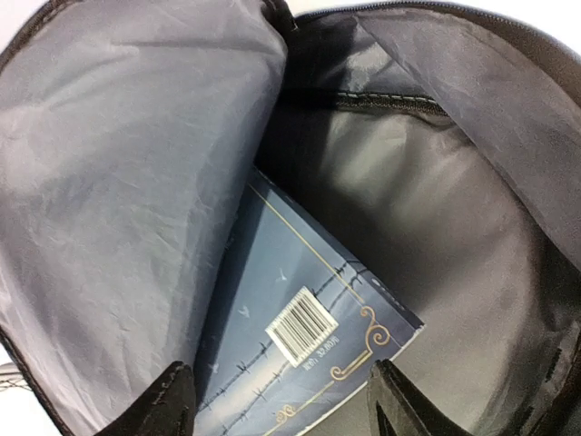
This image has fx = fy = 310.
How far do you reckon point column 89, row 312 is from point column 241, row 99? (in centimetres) 14.8 centimetres
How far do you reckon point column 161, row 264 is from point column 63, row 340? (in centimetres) 8.8 centimetres
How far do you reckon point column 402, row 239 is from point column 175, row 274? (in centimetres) 11.7 centimetres
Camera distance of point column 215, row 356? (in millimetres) 157 millimetres
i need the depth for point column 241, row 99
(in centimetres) 14.8 centimetres
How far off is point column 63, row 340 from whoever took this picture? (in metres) 0.149 metres
